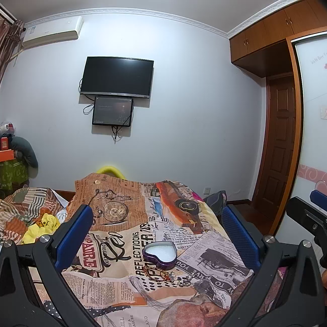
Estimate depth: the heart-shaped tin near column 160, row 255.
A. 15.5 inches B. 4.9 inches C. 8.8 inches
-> A
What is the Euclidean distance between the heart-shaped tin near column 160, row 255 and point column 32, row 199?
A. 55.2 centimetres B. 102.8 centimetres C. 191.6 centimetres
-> B
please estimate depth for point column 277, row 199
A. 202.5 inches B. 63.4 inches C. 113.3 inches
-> B
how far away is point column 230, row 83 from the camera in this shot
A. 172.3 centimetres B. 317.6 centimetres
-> A
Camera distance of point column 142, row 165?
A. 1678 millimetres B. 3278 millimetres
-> A
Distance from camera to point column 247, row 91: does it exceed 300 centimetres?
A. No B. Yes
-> A
